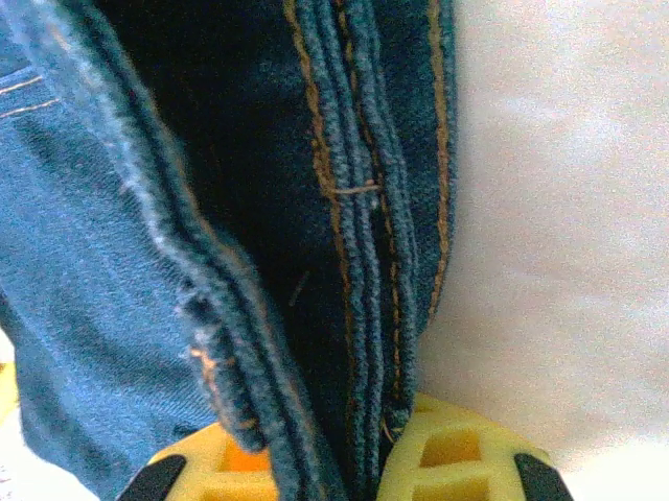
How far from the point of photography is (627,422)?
0.227 feet

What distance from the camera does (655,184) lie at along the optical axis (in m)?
0.055

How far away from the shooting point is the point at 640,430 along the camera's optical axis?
0.225 ft

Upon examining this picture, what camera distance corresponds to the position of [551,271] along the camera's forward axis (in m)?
0.068

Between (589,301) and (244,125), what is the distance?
68 mm

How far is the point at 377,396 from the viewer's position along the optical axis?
7.6 cm

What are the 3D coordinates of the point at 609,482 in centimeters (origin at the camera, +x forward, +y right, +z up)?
(7.5, 5.1, -4.2)

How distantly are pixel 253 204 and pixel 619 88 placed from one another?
62mm

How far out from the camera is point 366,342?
74 mm

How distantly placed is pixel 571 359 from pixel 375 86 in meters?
0.057

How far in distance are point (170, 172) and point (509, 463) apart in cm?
6.7

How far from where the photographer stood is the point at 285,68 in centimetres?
7.2

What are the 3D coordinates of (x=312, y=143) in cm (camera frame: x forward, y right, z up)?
(7.4, -0.4, 2.0)

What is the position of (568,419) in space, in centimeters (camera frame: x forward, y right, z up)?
(7.6, 4.3, -3.1)

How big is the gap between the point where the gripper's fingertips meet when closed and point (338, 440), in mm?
24

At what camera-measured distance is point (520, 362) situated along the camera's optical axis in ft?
0.254

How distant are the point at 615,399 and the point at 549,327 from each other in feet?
0.052

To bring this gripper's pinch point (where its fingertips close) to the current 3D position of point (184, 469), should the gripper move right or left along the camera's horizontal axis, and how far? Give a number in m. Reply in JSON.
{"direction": "left", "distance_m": 0.023}

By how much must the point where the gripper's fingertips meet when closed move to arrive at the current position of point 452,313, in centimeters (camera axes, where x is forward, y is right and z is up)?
(-1.1, 2.3, 2.4)

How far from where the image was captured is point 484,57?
0.062m

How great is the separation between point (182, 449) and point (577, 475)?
74mm
